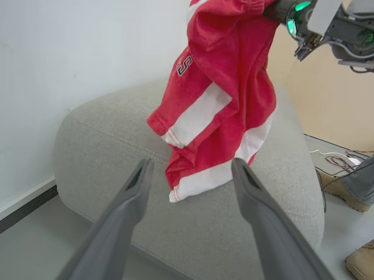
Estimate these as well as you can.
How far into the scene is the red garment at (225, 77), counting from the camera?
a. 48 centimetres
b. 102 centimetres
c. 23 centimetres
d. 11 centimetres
c.
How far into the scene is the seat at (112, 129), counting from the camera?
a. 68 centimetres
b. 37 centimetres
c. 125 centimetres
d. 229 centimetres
b.
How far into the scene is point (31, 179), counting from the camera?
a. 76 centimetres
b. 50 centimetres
b.
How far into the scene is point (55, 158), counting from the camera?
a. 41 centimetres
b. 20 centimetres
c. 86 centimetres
a.
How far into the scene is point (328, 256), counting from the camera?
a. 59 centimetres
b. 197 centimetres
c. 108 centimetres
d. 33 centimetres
a.
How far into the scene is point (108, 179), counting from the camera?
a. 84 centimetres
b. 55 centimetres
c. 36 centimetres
c.
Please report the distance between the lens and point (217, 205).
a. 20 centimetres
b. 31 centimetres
b.
